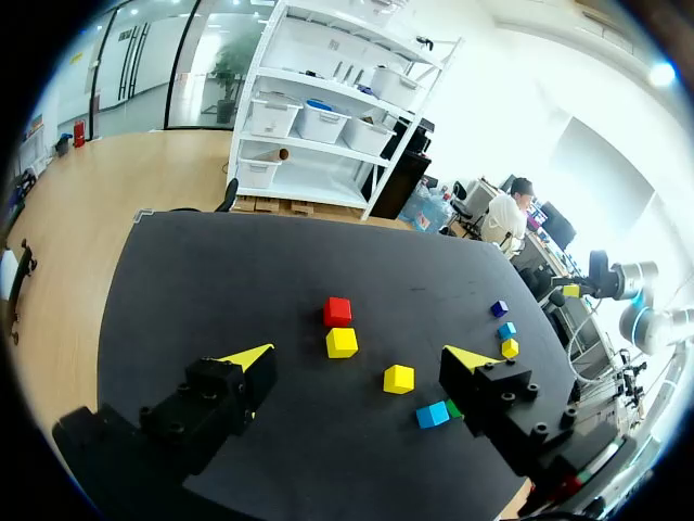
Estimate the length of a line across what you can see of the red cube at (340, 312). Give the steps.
True size ≈ 3.8 cm
Edges: (323, 312), (351, 312)
Size in the image = 351 - 323 = 28 px
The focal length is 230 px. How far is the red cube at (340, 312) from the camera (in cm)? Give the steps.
Depth = focal length · true size / size in the image = 230 · 3.8 / 28 = 31.2 cm
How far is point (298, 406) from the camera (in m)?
0.22
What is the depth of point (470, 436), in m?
0.25
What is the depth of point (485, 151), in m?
2.36
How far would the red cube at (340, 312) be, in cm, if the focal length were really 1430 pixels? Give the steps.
Depth = focal length · true size / size in the image = 1430 · 3.8 / 28 = 194.1 cm
